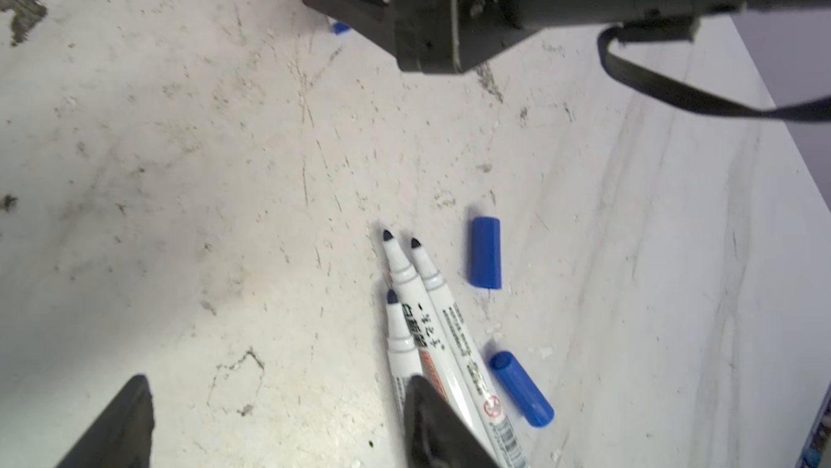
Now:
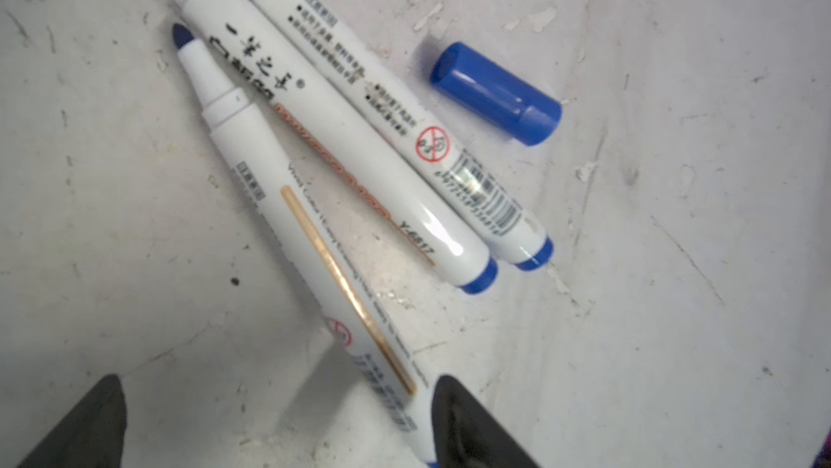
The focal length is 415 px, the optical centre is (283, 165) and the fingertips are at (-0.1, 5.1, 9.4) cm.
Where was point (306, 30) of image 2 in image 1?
[449, 320]
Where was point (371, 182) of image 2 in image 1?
[460, 415]
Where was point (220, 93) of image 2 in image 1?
[405, 336]
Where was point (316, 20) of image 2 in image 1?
[456, 317]
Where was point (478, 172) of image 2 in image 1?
[511, 432]
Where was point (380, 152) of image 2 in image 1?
[467, 399]
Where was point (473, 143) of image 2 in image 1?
[502, 411]
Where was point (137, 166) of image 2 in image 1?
[345, 353]
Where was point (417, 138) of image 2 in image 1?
[486, 399]
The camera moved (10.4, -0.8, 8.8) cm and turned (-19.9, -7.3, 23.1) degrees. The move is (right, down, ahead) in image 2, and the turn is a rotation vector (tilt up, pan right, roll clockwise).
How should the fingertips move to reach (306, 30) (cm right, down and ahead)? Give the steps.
In image 1: (449, 320)
Lens distortion: small
Corrected for the turn = (449, 320) rotated by (19.9, 7.3, -23.1) degrees = (526, 89)
Disparity in x = 526 − 306 = 220 px
Pixels from centre = 526 − 283 = 243 px
Depth = (focal length × move right − pixels from centre × move ahead) ÷ disparity = (415 × 10.4 − 243 × 8.8) ÷ 220 = (4316 − 2138.4) ÷ 220 = 2177.6 ÷ 220 = 9.9 cm
Right of the camera ≈ 0.5 cm
Down from the camera ≈ -3.0 cm
From the fingertips = (right, down, depth) − fingertips = (0.5, -3.0, 9.9) − (-0.1, 5.1, 9.4) = (0.6, -8.1, 0.5) cm
Between the fingers? no
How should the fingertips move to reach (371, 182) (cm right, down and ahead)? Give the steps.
In image 1: (460, 415)
Lens distortion: small
Corrected for the turn = (460, 415) rotated by (19.9, 7.3, -23.1) degrees = (558, 169)
Disparity in x = 558 − 371 = 187 px
Pixels from centre = 558 − 283 = 275 px
Depth = (focal length × move right − pixels from centre × move ahead) ÷ disparity = (415 × 10.4 − 275 × 8.8) ÷ 187 = (4316 − 2420) ÷ 187 = 1896 ÷ 187 = 10.1 cm
Right of the camera = (x − centre x) × depth ÷ focal length = (371 − 283) × 10.1 ÷ 415 = 2.1 cm
Down from the camera = (y − centre y) × depth ÷ focal length = (182 − 165) × 10.1 ÷ 415 = 0.4 cm
From the fingertips = (right, down, depth) − fingertips = (2.1, 0.4, 10.1) − (-0.1, 5.1, 9.4) = (2.2, -4.7, 0.7) cm
Between the fingers? no
